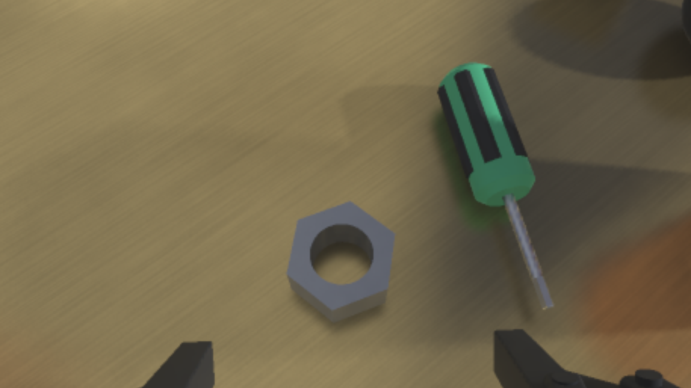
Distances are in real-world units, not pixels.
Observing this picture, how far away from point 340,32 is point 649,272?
0.486 ft

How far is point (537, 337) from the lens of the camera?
0.209m

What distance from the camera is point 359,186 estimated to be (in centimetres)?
23.2

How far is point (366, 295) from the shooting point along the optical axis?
19.8 cm

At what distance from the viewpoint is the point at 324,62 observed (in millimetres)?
255

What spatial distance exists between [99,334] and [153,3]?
0.138 meters

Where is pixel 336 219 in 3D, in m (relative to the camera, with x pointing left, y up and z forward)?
(0.003, -0.008, 0.208)

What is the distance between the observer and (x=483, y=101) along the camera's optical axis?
0.220 meters

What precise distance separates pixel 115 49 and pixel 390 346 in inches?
6.31

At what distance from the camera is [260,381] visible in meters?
0.204

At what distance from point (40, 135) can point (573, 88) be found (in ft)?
0.674

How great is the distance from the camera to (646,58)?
254 millimetres

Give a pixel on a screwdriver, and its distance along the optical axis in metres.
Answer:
[492,151], 0.212 metres

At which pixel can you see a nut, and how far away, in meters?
[336,231], 0.214 meters

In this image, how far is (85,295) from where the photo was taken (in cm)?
21.6

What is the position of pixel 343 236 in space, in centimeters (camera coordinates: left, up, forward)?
(0.0, -1.4, 21.8)
